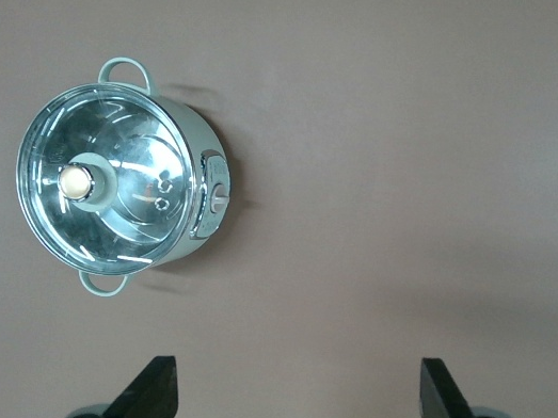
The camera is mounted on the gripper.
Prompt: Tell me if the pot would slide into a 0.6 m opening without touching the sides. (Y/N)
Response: Y

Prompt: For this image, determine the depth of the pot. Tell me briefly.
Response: Roughly 0.597 m from the viewpoint.

